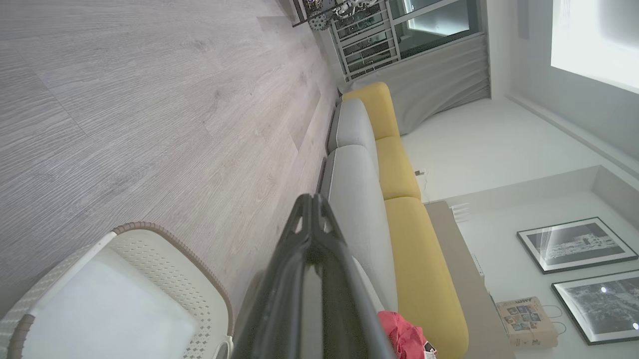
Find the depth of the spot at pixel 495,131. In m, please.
About 2.957m from the camera.
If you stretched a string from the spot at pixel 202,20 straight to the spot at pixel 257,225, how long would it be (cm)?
Looks like 78.2cm.
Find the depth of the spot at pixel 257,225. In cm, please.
The camera is 88.8cm from the spot at pixel 257,225.
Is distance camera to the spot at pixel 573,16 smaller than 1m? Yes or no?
no
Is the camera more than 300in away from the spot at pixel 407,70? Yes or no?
no
